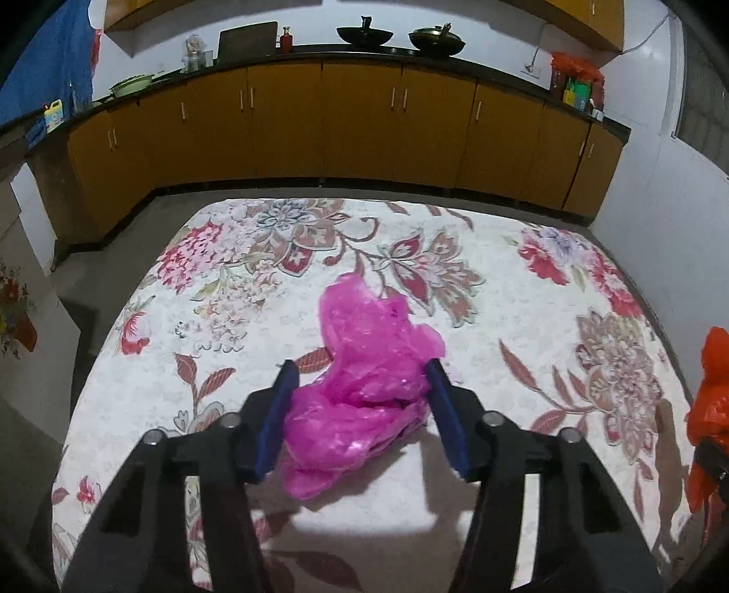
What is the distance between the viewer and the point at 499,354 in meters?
0.170

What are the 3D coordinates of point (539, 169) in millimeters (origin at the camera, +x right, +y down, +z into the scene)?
(1049, -765, 1287)

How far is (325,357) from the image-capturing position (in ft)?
0.531

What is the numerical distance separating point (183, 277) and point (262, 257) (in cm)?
7.2

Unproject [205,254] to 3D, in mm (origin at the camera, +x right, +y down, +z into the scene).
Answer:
(-141, -39, 221)

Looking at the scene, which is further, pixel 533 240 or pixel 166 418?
pixel 533 240

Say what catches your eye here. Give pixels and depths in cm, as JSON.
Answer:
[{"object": "pink bag", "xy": [365, 388], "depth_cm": 9.2}]

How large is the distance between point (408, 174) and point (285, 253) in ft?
4.480

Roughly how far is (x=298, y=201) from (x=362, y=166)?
1243 millimetres

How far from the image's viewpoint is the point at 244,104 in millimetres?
1080

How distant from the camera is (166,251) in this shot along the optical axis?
0.227 m

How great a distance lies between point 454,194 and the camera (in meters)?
1.490

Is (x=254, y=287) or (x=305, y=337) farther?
(x=254, y=287)

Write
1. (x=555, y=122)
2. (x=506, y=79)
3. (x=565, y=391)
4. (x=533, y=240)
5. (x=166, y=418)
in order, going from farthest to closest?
(x=506, y=79) > (x=555, y=122) > (x=533, y=240) > (x=565, y=391) > (x=166, y=418)

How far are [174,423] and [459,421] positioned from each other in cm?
14.7

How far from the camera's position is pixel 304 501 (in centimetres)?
10.4

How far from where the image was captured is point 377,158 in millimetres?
1338

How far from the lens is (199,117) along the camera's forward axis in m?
1.089
